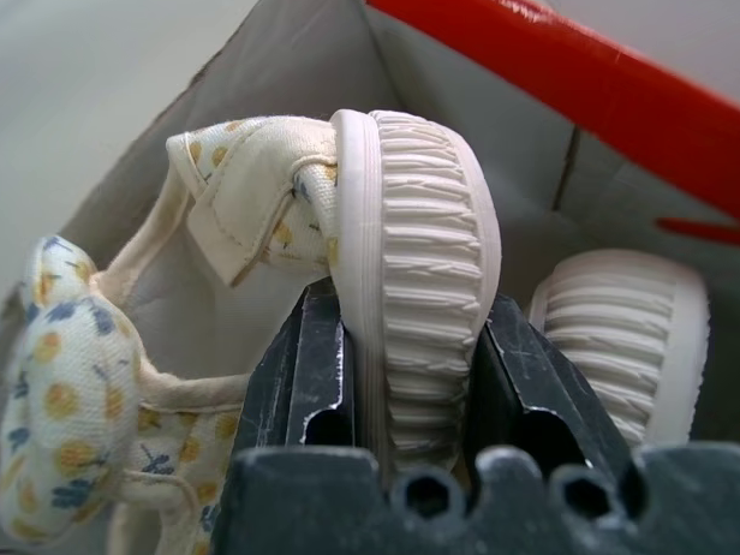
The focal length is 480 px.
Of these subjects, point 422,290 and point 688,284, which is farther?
point 688,284

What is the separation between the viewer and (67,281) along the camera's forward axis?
0.331 feet

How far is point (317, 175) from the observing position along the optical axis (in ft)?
0.257

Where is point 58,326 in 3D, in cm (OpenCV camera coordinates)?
(-6.2, 1.0, 9.2)

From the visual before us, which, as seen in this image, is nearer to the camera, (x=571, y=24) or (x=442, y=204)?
(x=442, y=204)

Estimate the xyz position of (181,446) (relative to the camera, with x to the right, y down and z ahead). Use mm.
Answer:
(-39, 35, 98)

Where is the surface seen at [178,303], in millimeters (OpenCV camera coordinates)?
(-52, 7, 126)

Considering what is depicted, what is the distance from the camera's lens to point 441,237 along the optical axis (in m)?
0.070

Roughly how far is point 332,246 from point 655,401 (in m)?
0.062

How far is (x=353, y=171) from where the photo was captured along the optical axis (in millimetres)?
74

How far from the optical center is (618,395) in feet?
0.276

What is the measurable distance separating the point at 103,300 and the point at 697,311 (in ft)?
0.409

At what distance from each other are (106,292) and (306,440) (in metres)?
0.080

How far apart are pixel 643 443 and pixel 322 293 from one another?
0.055 meters

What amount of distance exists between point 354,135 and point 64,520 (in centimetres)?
9.1

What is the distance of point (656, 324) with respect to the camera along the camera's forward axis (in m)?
0.087

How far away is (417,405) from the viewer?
7.0cm

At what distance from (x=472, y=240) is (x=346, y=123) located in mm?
30

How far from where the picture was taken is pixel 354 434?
0.062 m

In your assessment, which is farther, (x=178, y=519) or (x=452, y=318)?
(x=178, y=519)

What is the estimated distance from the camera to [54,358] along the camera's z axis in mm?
88
